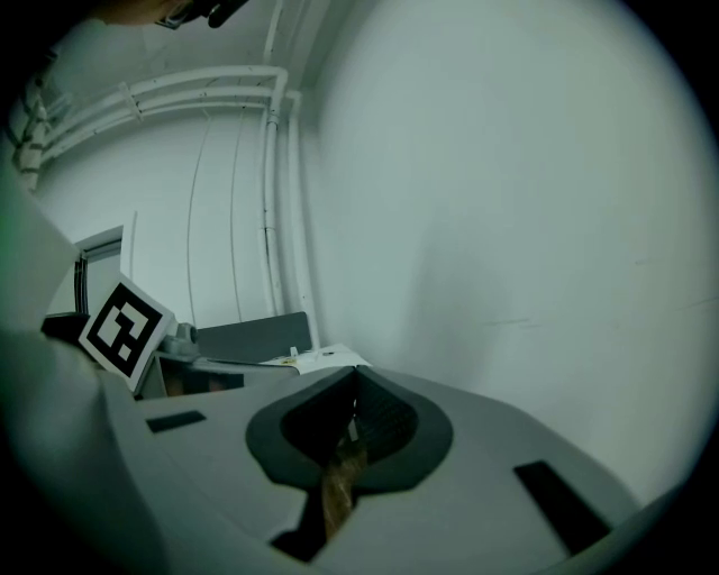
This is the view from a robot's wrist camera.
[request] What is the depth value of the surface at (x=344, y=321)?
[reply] 118.9 cm
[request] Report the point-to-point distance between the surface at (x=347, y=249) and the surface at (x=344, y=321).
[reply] 50.6 cm
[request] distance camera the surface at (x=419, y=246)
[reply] 52.1 cm
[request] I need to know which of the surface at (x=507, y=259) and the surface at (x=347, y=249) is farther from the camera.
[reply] the surface at (x=347, y=249)
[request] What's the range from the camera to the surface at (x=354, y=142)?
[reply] 73.6 cm
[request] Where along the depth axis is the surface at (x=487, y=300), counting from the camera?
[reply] 35.1 cm
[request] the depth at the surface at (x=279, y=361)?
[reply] 85.6 cm
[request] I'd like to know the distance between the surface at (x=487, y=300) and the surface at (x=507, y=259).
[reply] 10.6 cm
